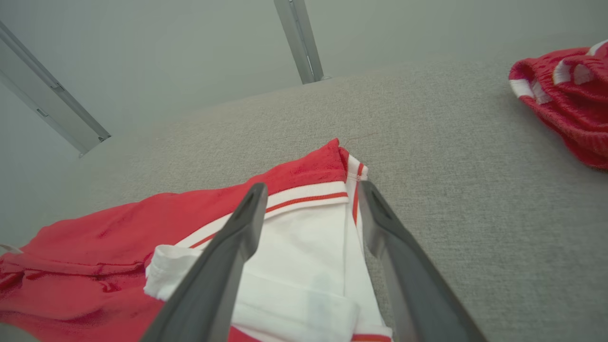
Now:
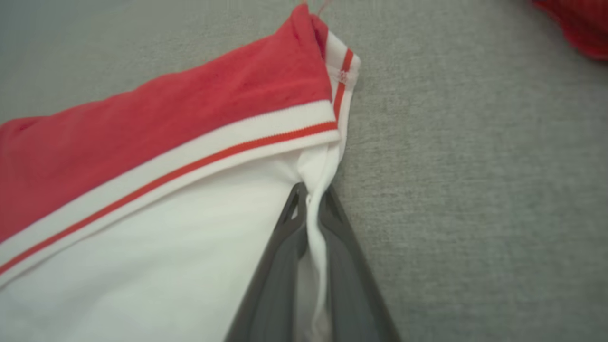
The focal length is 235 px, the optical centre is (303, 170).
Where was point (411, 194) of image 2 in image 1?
[468, 249]
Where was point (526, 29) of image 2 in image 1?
[541, 144]
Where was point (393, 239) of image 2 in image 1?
[459, 277]
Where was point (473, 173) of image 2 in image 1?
[509, 239]
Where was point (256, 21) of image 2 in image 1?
[346, 128]
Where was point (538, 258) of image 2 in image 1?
[556, 294]
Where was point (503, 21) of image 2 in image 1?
[525, 138]
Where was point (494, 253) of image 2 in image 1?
[527, 289]
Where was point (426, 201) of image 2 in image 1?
[479, 255]
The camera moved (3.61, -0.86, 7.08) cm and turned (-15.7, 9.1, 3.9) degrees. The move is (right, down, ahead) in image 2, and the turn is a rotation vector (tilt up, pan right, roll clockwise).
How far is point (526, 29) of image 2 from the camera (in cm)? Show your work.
Match in image 1: (541, 144)
Lens distortion: too large to triangulate
Estimated depth ≈ 11.1 cm
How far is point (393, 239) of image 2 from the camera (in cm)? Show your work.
Match in image 1: (459, 277)
Lens distortion: small
Corrected for the turn = (459, 277) rotated by (15.7, -9.1, -3.9) degrees = (405, 193)
Shift in y = 193 - 239 = -46 px
Pixels from centre = 193 - 170 = 23 px
Depth = (focal length × move down - pixels from centre × move ahead) / shift = (235 × (-0.86) - 23 × 7.08) / (-46) = (-202.1 - 162.84) / (-46) = -364.94 / (-46) = 7.9 cm
